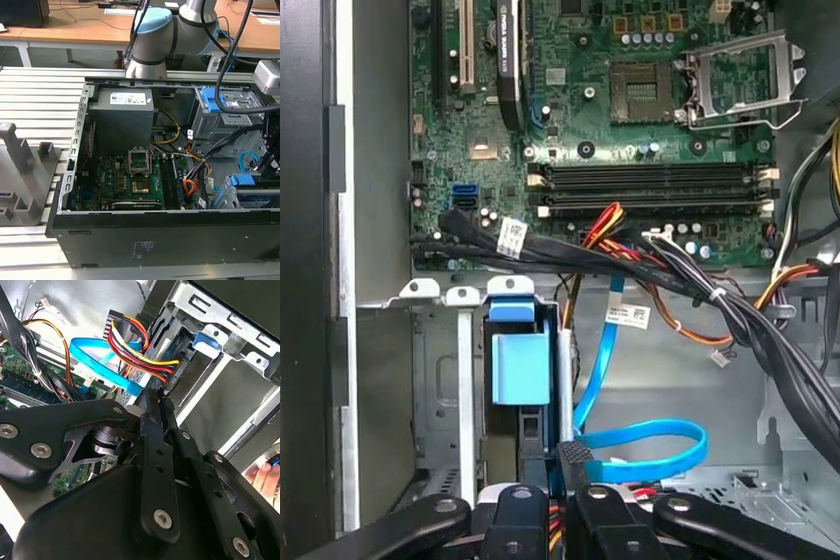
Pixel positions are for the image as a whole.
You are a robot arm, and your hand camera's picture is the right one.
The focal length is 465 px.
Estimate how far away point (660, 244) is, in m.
0.273
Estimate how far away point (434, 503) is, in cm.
10.6
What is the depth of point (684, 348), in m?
0.323
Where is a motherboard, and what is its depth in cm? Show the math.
Position in the image: (618, 118)
Endpoints: (413, 133), (771, 133)
Apparent size = 771 - 413 = 358 px
Physical size: about 24.0 cm
Distance from the camera = focal length * physical size / apparent size = 465 * 24.0 / 358 = 31.2 cm
